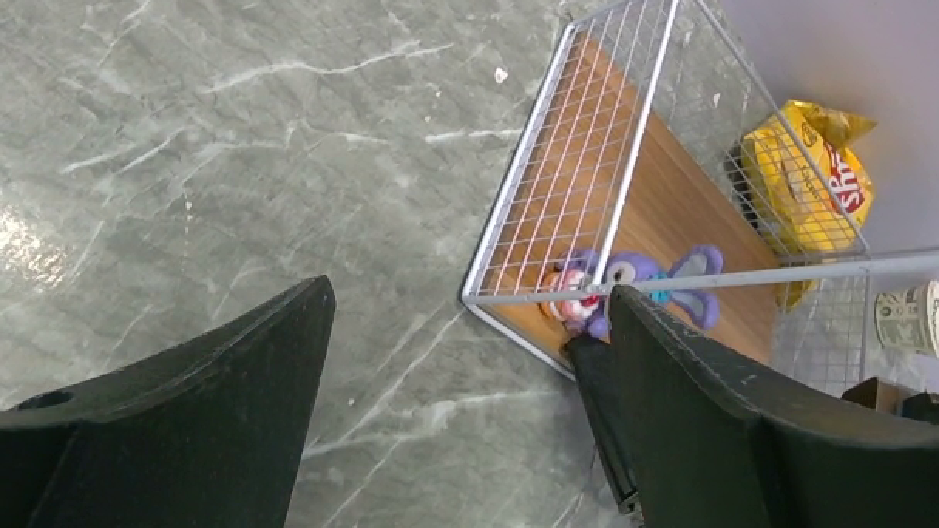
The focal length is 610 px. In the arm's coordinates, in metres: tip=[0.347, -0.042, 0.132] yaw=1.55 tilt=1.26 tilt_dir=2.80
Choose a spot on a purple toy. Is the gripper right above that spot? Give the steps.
Purple toy: at (626, 266)
Spot straight below the gripper: (264, 319)
Gap right in the image: about 0.152 m
Gap up in the image: about 0.034 m
Image right, in the arm's axes = (cos(yaw), sin(yaw)) = (cos(1.55), sin(1.55)) = (0.021, 1.000)
Image up, in the arm's axes = (-sin(yaw), cos(yaw)) = (-1.000, 0.021)
Move = gap right * image right + gap up * image up = 0.152 * (0.021, 1.000) + 0.034 * (-1.000, 0.021) = (-0.031, 0.153) m
New position = tip + move = (0.347, -0.042) + (-0.031, 0.153) = (0.316, 0.111) m
Length of the move = sqrt((-0.031)^2 + 0.153^2) = 0.156 m
Lined up (within 0.02 m)? 0.156 >= 0.02, so no
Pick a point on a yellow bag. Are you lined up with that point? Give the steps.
Yellow bag: at (800, 223)
Spot straight below the gripper: (264, 319)
Gap right in the image: about 0.423 m
Gap up in the image: about 0.107 m
Image right, in the arm's axes = (cos(yaw), sin(yaw)) = (cos(1.55), sin(1.55)) = (0.021, 1.000)
Image up, in the arm's axes = (-sin(yaw), cos(yaw)) = (-1.000, 0.021)
Move = gap right * image right + gap up * image up = 0.423 * (0.021, 1.000) + 0.107 * (-1.000, 0.021) = (-0.098, 0.425) m
New position = tip + move = (0.347, -0.042) + (-0.098, 0.425) = (0.249, 0.383) m
Length of the move = sqrt((-0.098)^2 + 0.425^2) = 0.436 m
Lined up (within 0.02 m)? 0.436 >= 0.02, so no
